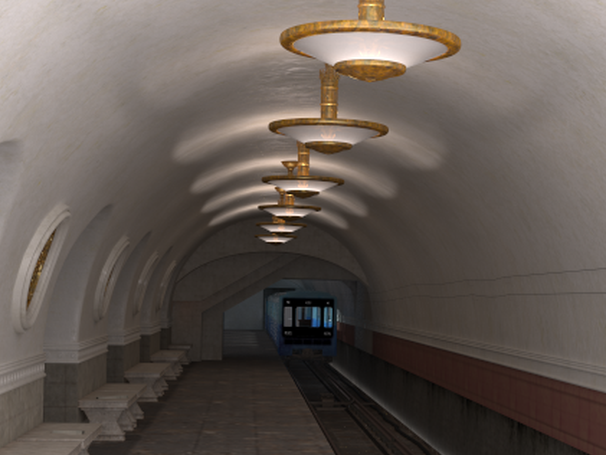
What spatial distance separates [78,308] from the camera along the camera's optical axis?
16.1 meters

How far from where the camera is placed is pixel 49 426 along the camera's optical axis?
508 inches

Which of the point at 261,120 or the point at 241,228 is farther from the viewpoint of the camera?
the point at 241,228

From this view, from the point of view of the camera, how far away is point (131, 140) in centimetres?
1246

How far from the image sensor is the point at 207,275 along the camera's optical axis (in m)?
35.6

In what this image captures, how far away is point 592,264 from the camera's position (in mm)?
12208

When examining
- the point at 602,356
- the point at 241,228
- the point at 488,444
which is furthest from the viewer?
the point at 241,228

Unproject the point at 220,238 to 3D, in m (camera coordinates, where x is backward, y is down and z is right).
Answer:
(-34.77, 0.30, -2.19)

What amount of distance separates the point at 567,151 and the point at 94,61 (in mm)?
4320

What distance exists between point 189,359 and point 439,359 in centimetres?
1375

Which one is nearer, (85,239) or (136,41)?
(136,41)

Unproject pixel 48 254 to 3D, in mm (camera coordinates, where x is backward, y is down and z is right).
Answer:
(-12246, 258, -2376)

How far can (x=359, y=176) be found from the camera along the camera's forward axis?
20.6 meters

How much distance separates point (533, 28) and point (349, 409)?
2507 cm

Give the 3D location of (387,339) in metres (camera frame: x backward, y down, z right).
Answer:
(-31.75, 2.78, 2.12)

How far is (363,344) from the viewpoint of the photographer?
126ft

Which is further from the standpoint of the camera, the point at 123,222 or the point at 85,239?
the point at 123,222

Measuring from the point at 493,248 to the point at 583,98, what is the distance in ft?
23.4

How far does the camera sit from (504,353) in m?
17.1

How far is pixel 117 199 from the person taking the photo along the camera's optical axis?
48.8 ft

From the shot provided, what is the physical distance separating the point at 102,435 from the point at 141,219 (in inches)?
140

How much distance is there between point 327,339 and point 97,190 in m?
34.5

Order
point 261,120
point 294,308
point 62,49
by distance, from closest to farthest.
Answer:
point 62,49 → point 261,120 → point 294,308
